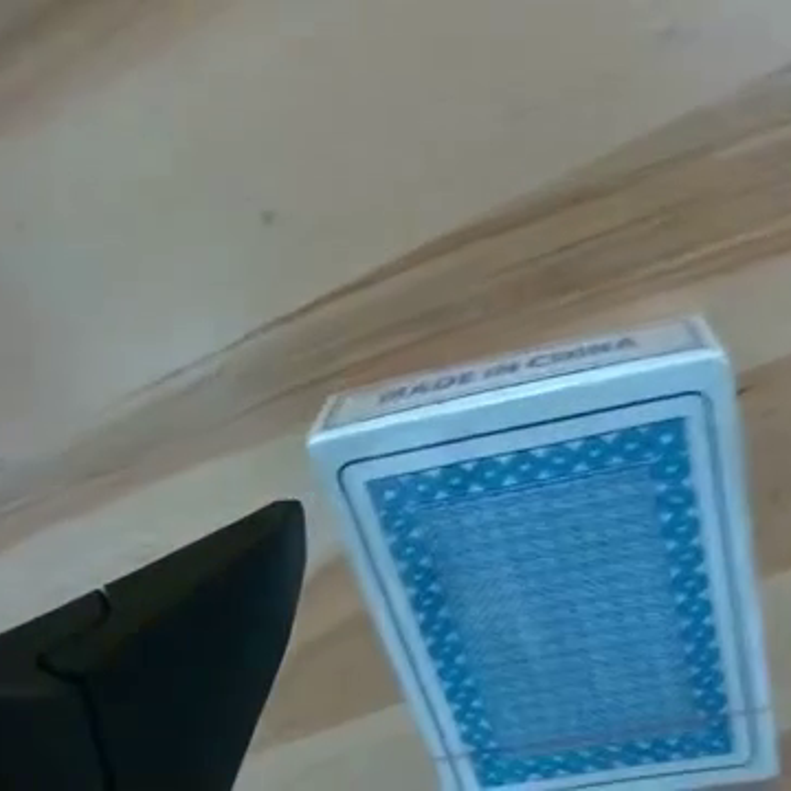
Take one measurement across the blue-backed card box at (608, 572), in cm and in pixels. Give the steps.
Actual size ≈ 6.6 cm
Opposite edges: (374, 620), (751, 543)
Apparent size = √((751 - 374)² + (620 - 543)²) = 385 px
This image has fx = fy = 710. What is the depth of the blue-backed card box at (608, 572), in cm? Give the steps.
Depth = focal length × actual size / apparent size = 710 × 6.6 / 385 = 12.2 cm
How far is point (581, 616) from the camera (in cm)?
12.5
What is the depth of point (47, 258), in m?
0.121
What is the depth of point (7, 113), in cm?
11.1
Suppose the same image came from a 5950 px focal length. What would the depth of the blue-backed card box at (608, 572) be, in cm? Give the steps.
Depth = focal length × actual size / apparent size = 5950 × 6.6 / 385 = 102.0 cm
